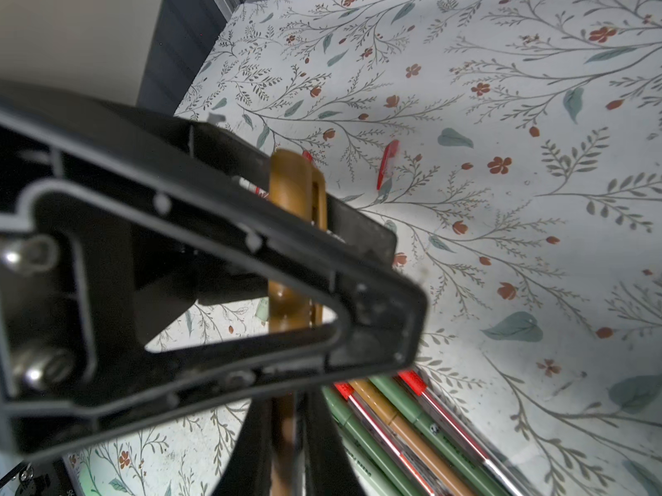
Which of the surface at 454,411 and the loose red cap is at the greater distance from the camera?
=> the loose red cap
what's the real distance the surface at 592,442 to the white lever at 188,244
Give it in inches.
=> no white lever in view
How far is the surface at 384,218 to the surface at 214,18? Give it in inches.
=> 22.7 inches
